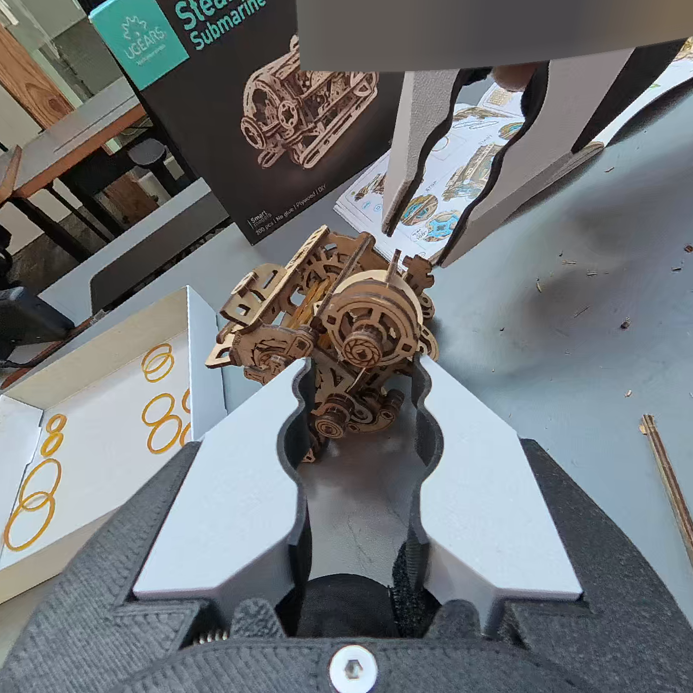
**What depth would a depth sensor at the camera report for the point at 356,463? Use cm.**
19.9 cm.

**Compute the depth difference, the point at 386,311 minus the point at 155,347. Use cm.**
-21.9 cm.

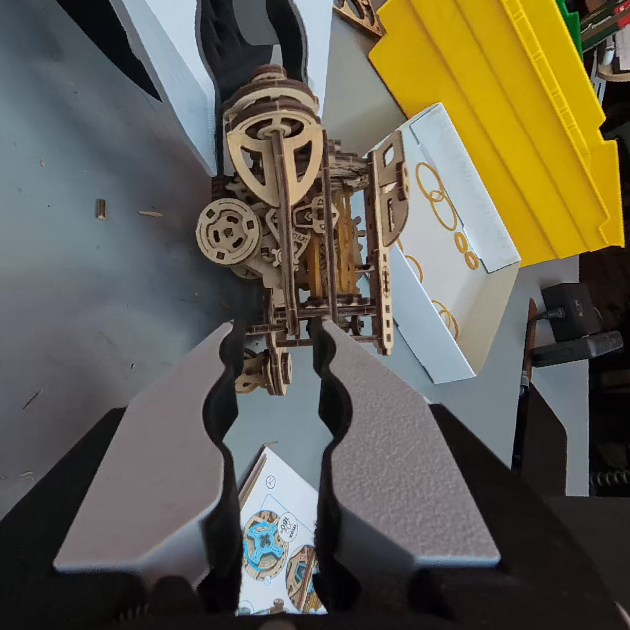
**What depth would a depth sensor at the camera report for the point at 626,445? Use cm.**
182.0 cm.

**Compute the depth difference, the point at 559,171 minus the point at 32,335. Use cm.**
24.9 cm.

